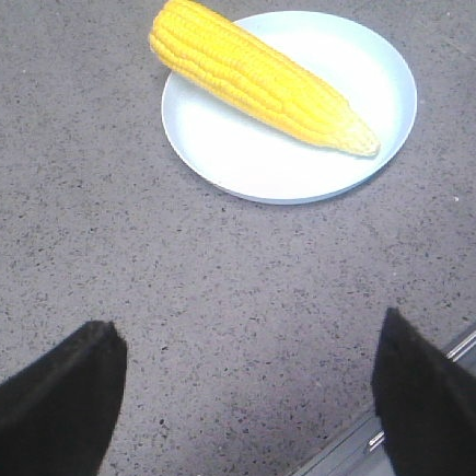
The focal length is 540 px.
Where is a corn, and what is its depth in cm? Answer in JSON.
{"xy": [216, 54], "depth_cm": 36.7}
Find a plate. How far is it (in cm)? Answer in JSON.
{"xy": [242, 155], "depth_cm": 38.4}
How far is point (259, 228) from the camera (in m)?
0.357
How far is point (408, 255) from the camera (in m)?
0.339
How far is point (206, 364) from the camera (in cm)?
31.3
